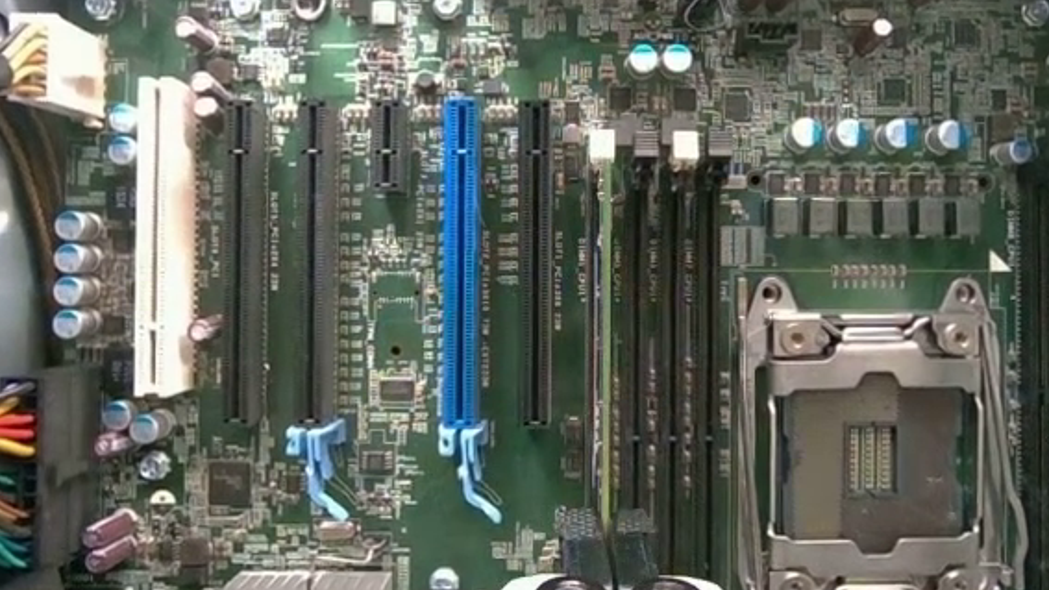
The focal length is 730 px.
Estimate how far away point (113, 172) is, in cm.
20.9
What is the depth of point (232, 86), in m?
0.210
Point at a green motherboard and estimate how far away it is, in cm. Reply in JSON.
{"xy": [394, 344], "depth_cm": 20.9}
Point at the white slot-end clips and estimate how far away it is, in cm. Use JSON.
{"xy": [602, 145], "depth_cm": 19.3}
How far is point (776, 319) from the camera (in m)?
0.206
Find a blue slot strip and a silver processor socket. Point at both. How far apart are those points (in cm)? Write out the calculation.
Blue slot strip: at (461, 272), depth ≈ 20.4 cm
Silver processor socket: at (870, 446), depth ≈ 20.7 cm
Gap in the image plane ≈ 12.6 cm
Depth gap = 20.7 - 20.4 = 0.3 cm
Distance = √(gap in the image plane² + depth gap²) = √(12.6² + 0.3²) = 12.6 cm
